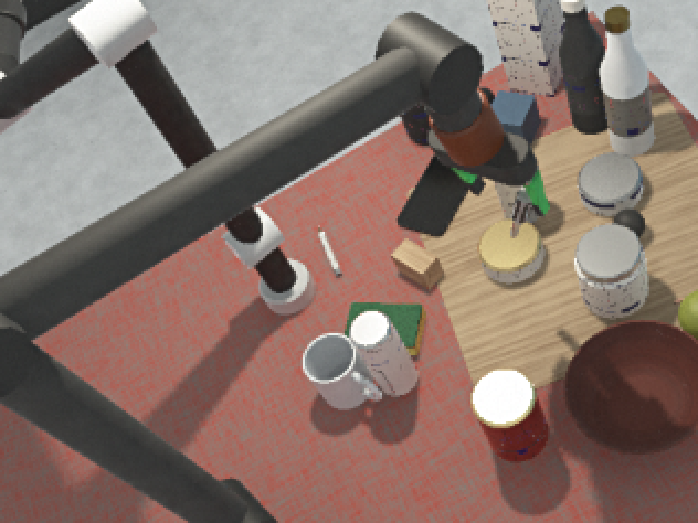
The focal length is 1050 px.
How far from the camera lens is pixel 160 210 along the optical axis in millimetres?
815

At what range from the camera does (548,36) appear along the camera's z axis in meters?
1.458

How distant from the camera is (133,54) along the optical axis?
1.050 metres

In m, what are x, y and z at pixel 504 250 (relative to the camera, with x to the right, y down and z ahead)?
(0.203, -0.015, 1.361)

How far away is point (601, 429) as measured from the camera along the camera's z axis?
3.944 ft

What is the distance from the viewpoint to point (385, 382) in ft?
4.264

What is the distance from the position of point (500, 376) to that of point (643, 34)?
5.934 feet

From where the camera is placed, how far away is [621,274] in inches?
47.90

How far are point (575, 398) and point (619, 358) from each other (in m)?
0.081

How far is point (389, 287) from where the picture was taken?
4.690 ft

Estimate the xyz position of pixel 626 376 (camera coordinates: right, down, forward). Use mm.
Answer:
(336, 138, 1242)

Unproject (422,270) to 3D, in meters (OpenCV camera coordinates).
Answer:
(0.097, 0.012, 1.378)

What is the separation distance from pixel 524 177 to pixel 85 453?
1.584ft

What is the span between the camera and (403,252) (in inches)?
55.28

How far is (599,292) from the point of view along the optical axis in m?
1.245
